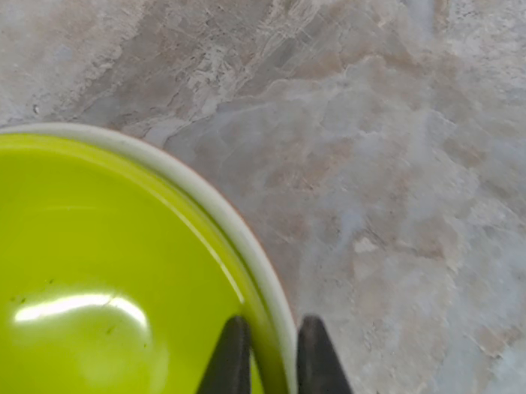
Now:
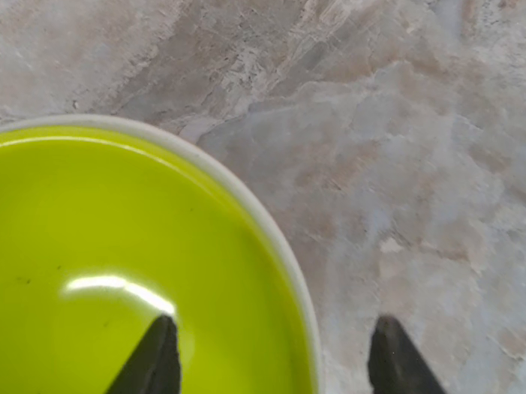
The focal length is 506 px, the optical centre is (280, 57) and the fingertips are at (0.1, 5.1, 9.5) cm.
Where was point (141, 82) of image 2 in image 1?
[104, 84]
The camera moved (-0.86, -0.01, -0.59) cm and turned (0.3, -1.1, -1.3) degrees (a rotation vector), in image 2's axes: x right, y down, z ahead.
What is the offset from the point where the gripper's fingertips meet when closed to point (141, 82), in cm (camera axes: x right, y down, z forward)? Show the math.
In image 1: (104, 84)
Lens distortion: small
With the camera's turn undone = (104, 84) rotated by (-0.3, 1.1, 1.3) degrees = (114, 83)
Parallax in x = 114 − 141 = -27 px
Pixels from centre = 114 − 280 = -166 px
Depth = (focal length × move right − pixels from centre × move ahead) / parallax = (506 × (-0.86) − (-166) × (-0.59)) / (-27) = (-435.16 − 97.94) / (-27) = -533.1 / (-27) = 19.7 cm
Right of the camera = (x − centre x) × depth / focal length = (141 − 280) × 19.7 / 506 = -5.4 cm
Down from the camera = (y − centre y) × depth / focal length = (82 − 57) × 19.7 / 506 = 1.0 cm
From the fingertips = (right, down, depth) − fingertips = (-5.4, 1.0, 19.7) − (0.1, 5.1, 9.5) = (-5.5, -4.1, 10.2) cm
Would the fingertips close on that exact spot? no
